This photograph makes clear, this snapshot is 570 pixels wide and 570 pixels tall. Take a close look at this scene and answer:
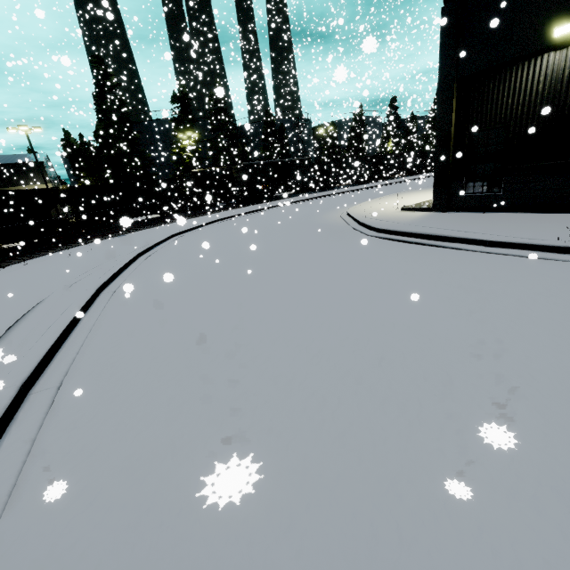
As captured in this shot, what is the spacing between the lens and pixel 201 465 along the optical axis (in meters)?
2.88

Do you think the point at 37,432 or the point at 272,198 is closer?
the point at 37,432

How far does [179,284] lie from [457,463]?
317 inches

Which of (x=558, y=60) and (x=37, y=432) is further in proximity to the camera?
(x=558, y=60)

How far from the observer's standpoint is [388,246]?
32.2 feet

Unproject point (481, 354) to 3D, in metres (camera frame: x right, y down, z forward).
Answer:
(2.68, 0.95, 3.89)

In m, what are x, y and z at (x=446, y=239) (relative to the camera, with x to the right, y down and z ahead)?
(5.12, -1.45, 9.02)

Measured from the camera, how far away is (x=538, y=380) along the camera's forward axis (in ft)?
11.0

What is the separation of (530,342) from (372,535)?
3.54 m

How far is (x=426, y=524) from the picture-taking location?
7.10 ft

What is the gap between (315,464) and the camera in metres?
2.73

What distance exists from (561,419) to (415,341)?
177cm

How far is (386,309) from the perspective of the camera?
549 cm

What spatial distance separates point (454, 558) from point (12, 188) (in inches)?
1651

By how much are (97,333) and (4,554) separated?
4.39m

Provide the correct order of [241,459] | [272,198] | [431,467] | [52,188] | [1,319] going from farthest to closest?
1. [272,198]
2. [52,188]
3. [1,319]
4. [241,459]
5. [431,467]

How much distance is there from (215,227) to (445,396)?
2014cm

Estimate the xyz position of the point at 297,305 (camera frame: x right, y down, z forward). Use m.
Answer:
(0.26, 0.44, 6.21)

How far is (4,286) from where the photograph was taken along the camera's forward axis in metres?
10.6

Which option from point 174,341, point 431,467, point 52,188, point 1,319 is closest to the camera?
point 431,467

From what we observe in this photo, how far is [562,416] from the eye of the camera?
286cm

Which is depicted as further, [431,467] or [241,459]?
[241,459]

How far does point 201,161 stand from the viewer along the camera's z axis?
4050cm
